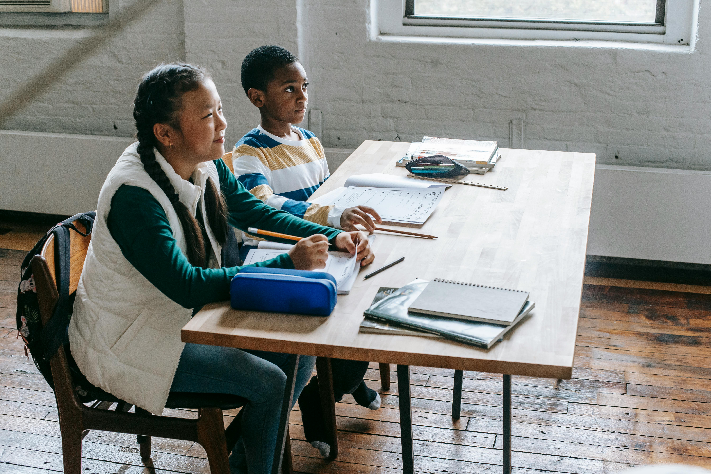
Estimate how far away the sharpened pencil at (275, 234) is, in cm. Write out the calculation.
Edges: (247, 229), (300, 239)
Actual size across the view ≈ 12.5 cm
Size in pixels = sqrt((300 - 247)^2 + (239 - 229)^2) = 54 px
Focal length ≈ 1520 px
Distance from the camera = focal length * actual size / size in pixels = 1520 * 12.5 / 54 = 351.9 cm
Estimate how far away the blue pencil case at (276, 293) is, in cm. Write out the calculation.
Edges: (230, 286), (336, 294)
Actual size across the view ≈ 22.2 cm
Size in pixels = sqrt((336 - 230)^2 + (294 - 286)^2) = 106 px
Distance from the camera = focal length * actual size / size in pixels = 1520 * 22.2 / 106 = 318.3 cm
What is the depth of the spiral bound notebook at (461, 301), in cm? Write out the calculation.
Edges: (420, 294), (521, 309)
Actual size across the view ≈ 21.2 cm
Size in pixels = sqrt((521 - 420)^2 + (309 - 294)^2) = 102 px
Distance from the camera = focal length * actual size / size in pixels = 1520 * 21.2 / 102 = 315.9 cm
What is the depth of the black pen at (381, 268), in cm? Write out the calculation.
Edges: (363, 278), (404, 257)
Actual size across the view ≈ 10.2 cm
Size in pixels = sqrt((404 - 363)^2 + (278 - 257)^2) = 46 px
Distance from the camera = focal length * actual size / size in pixels = 1520 * 10.2 / 46 = 337.0 cm
